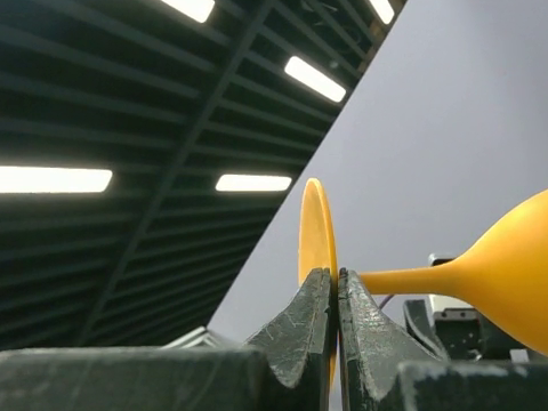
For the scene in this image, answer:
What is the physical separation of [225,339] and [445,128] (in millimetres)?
617

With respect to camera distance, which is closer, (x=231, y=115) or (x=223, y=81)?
(x=223, y=81)

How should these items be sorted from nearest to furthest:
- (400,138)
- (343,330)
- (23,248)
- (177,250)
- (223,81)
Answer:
(343,330) → (400,138) → (23,248) → (223,81) → (177,250)

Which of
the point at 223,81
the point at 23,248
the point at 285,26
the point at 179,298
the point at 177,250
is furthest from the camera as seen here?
the point at 179,298

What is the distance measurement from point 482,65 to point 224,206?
2925mm

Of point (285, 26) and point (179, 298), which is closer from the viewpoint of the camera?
point (285, 26)

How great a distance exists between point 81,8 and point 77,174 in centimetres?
68.4

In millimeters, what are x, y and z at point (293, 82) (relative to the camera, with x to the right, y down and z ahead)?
(144, -839, 3388)

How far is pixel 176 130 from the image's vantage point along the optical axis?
270.7cm

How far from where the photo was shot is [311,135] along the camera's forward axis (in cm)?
405.7

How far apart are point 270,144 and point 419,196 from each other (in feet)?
9.224

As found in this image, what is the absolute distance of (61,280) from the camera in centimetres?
269.9

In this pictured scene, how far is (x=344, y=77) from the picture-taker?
390.7 centimetres

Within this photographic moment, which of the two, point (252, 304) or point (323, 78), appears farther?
point (323, 78)

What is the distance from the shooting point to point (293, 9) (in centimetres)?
294.6

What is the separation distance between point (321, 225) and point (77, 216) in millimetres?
2530

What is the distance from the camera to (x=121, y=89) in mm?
2278

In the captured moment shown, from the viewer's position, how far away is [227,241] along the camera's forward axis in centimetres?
399.1

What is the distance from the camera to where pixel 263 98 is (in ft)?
10.613

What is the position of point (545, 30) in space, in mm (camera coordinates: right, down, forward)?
(453, -294, 767)

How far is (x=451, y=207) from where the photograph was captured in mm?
852

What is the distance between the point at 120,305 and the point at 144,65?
5.371ft

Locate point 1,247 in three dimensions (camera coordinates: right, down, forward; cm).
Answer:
(-115.0, 17.6, 228.9)
